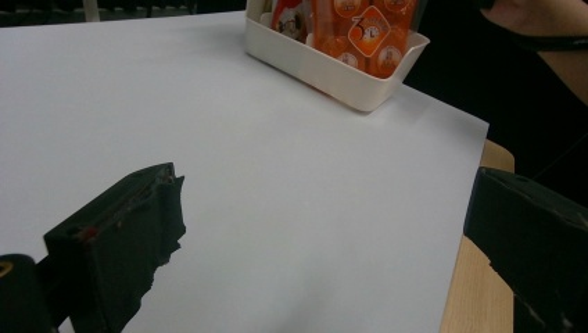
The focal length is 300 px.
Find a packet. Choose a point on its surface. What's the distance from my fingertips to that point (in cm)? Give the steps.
Where the fingertips would meet: pixel (319, 186), depth: about 11.4 cm
Packet: pixel (362, 27), depth: about 36.1 cm
Ahead = object depth - fingertip depth = 36.1 - 11.4 = 24.7 cm
Right of the fingertips: about 7.3 cm
Down from the fingertips: about -17.6 cm
Straight-line distance = sqrt(ahead^2 + right^2 + down^2) = sqrt(24.7^2 + 7.3^2 + (-17.6)^2) = 31.2 cm
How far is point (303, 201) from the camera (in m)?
0.243
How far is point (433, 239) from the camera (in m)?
0.250
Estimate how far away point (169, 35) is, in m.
0.425
